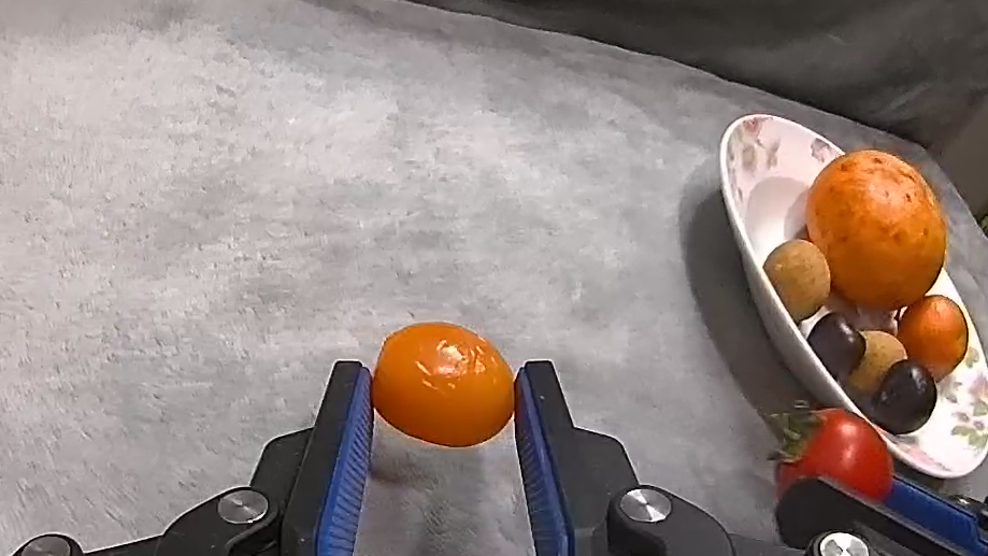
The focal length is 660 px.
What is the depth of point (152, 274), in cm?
14.5
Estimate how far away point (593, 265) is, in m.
0.208
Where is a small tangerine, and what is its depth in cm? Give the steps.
Location: (445, 381)
Endpoints: (443, 322), (443, 445)
Size in pixels = 445 - 322 = 123 px
Real size: about 2.3 cm
Depth = focal length * real size / size in pixels = 660 * 2.3 / 123 = 12.3 cm
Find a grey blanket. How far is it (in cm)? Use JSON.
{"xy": [28, 250], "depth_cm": 13.3}
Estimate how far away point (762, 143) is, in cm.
26.4
